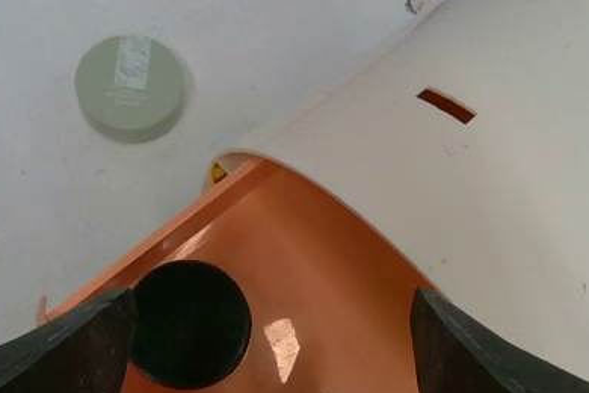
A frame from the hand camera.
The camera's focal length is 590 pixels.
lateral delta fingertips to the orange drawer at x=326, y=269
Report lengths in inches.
right: 0.7 in
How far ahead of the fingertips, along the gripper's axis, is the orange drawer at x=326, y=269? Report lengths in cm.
around 6.6 cm
